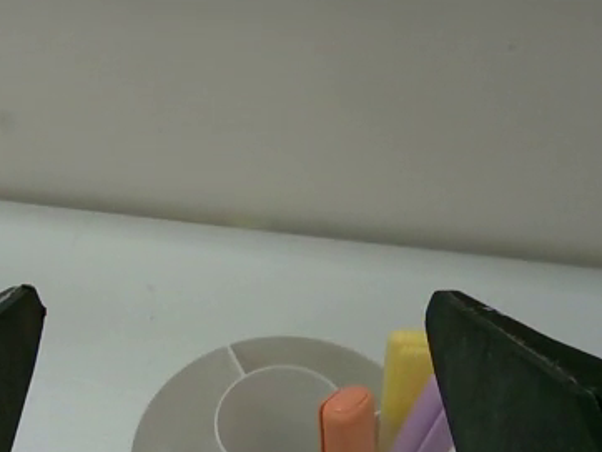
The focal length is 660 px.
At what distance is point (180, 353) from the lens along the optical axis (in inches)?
18.90

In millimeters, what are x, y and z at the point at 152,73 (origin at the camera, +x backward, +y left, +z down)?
(-529, 123, -126)

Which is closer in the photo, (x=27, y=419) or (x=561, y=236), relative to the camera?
(x=27, y=419)

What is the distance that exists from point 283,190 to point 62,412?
0.26 metres

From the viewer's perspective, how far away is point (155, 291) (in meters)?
0.53

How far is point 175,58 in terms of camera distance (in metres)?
0.52

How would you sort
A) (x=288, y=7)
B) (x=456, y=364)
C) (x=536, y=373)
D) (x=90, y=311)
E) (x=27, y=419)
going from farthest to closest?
(x=90, y=311), (x=288, y=7), (x=27, y=419), (x=456, y=364), (x=536, y=373)

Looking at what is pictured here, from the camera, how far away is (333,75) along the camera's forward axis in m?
0.51

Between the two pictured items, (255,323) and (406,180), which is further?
(406,180)

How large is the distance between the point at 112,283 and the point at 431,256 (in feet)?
0.89

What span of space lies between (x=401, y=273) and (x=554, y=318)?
0.12 m

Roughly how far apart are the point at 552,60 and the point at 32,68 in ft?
1.36

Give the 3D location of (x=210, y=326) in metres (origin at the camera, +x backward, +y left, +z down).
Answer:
(-0.501, 0.070, 0.077)

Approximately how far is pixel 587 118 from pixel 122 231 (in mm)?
394

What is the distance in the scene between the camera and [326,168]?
0.56 metres

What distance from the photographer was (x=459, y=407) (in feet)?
0.43

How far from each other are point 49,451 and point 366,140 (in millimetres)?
330

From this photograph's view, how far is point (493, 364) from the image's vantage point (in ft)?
0.37

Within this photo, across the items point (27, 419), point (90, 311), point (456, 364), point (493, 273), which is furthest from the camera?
point (493, 273)

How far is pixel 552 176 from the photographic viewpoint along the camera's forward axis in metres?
0.53

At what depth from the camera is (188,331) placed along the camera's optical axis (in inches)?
19.57

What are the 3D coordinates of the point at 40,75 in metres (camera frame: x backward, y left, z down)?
(-0.546, 0.226, -0.131)
